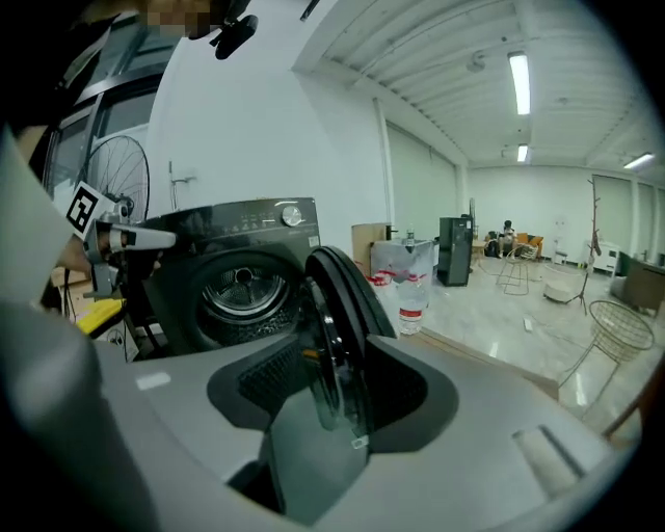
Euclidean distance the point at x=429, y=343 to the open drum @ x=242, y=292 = 1.35 m
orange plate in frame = NO
